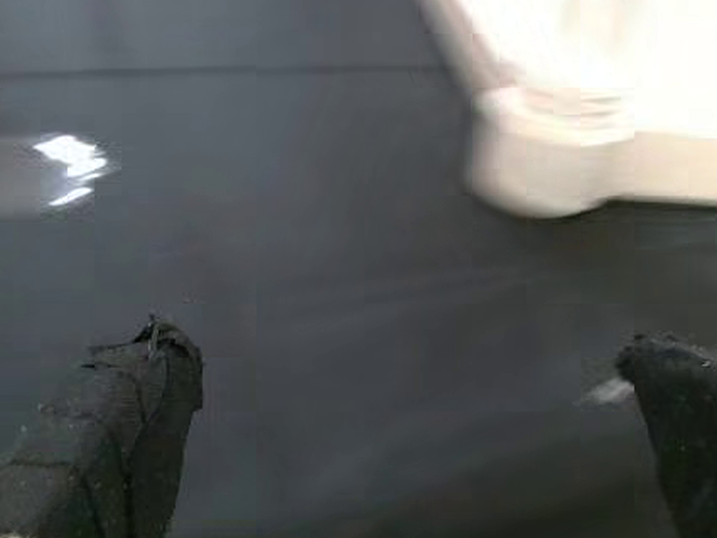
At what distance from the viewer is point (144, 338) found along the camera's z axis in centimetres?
9.4

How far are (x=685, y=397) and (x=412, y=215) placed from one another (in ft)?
0.588

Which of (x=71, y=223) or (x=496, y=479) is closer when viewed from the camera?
(x=496, y=479)

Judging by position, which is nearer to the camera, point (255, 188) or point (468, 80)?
point (255, 188)

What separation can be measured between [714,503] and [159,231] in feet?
0.644

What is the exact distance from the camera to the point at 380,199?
0.266m

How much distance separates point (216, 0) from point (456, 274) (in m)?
0.293

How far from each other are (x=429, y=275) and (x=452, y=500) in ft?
0.280

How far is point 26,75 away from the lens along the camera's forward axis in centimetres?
32.0

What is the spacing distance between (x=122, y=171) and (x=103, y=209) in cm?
2.7

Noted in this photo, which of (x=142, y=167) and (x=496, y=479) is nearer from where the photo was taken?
(x=496, y=479)

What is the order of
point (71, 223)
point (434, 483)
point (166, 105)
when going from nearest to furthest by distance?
1. point (434, 483)
2. point (71, 223)
3. point (166, 105)

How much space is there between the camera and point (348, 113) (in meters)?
0.326

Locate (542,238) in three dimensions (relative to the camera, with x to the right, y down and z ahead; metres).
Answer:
(0.069, -0.011, 0.254)

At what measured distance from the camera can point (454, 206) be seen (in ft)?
0.870

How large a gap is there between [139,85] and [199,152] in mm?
71

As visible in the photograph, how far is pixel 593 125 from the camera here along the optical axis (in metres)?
0.258

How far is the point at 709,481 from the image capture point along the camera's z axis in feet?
0.265

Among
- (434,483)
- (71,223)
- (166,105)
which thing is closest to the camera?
(434,483)

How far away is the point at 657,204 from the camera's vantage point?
0.287 metres

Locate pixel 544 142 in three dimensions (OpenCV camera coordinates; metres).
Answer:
(0.071, -0.048, 0.259)

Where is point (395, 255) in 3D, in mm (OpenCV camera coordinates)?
(13, -5, 240)

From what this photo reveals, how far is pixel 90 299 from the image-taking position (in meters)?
0.205
